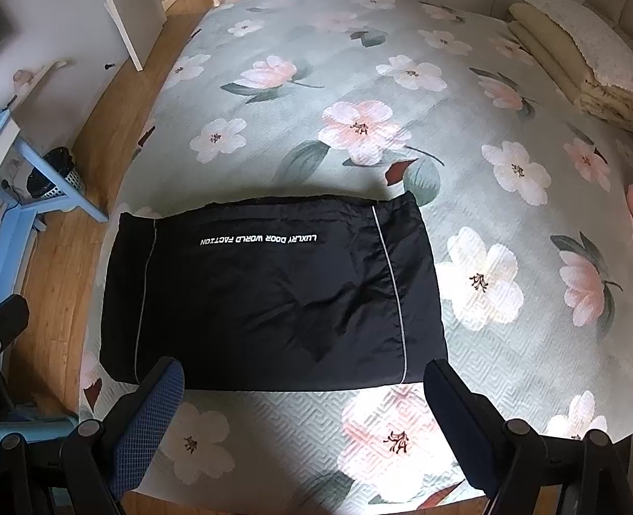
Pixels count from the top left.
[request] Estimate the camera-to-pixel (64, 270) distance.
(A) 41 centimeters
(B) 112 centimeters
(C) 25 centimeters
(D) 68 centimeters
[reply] B
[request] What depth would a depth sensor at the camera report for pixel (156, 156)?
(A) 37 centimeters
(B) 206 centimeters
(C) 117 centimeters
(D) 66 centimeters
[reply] D
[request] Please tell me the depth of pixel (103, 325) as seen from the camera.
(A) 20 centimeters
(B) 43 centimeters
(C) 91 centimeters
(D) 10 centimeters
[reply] B
